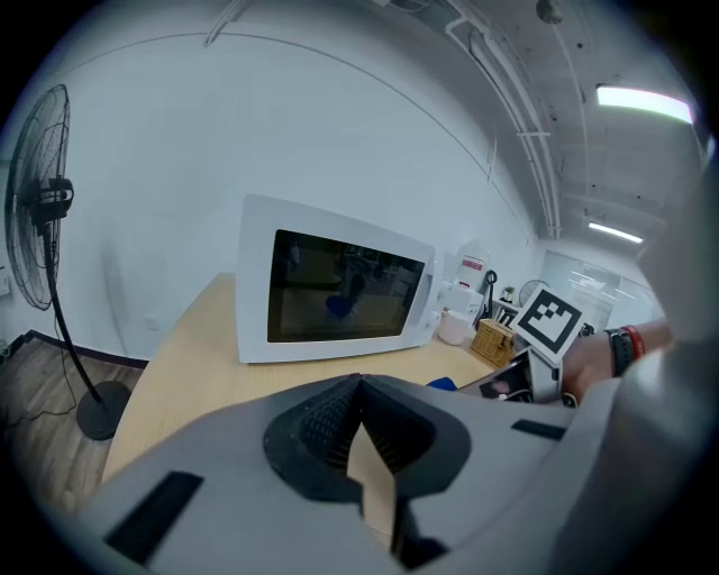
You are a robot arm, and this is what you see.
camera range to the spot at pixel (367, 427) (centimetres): 9.2
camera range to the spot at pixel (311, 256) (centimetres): 22.2
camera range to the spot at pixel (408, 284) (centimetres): 32.5
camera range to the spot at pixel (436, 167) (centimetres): 111.6
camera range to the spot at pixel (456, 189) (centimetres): 127.4
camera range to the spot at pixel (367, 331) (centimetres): 31.9
